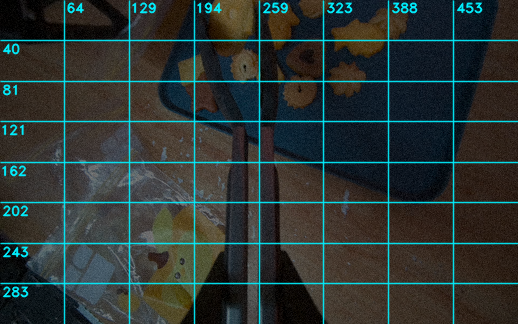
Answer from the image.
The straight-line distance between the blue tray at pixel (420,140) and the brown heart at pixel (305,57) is 170 mm.
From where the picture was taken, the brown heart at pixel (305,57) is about 239 mm away.
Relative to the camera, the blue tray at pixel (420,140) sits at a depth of 218 mm.
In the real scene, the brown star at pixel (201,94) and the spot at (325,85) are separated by 166 mm, point to point.
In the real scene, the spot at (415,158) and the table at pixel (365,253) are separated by 122 mm, point to point.
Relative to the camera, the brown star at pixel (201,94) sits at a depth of 246 mm.
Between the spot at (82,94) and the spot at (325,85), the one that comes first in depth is the spot at (325,85).
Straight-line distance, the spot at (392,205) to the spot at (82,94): 486 mm.
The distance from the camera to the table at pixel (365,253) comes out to 216 mm.
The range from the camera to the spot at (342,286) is 215 mm.
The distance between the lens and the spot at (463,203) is 207 mm.
